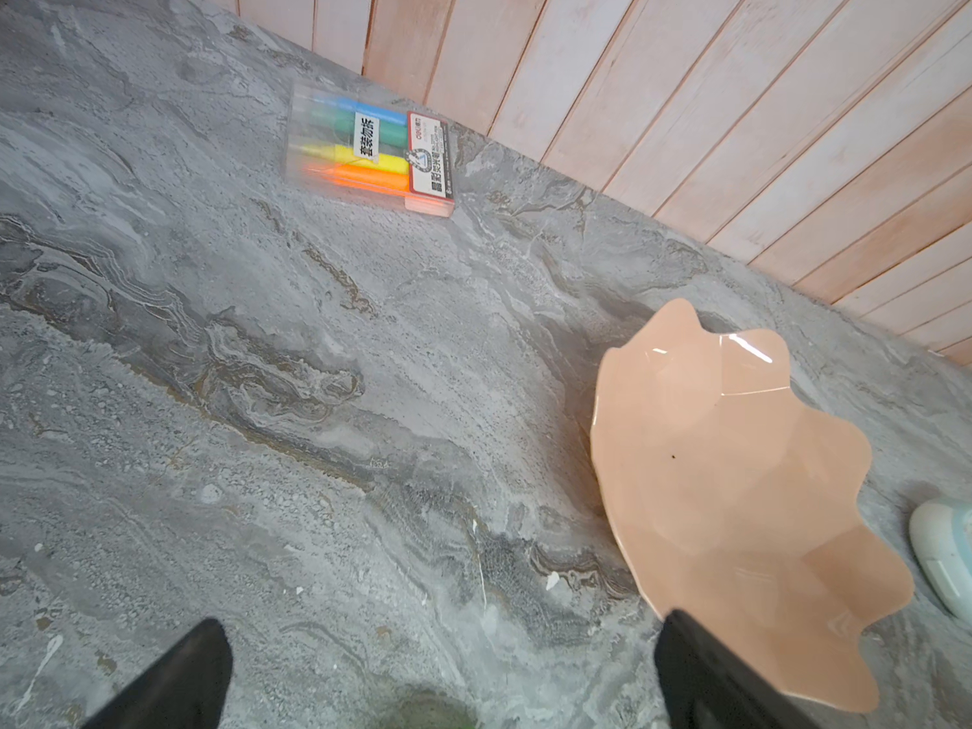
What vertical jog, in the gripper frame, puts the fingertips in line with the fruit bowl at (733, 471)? 129 mm down.
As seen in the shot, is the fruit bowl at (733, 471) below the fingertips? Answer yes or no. No.
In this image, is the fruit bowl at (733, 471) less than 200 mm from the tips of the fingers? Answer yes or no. No.
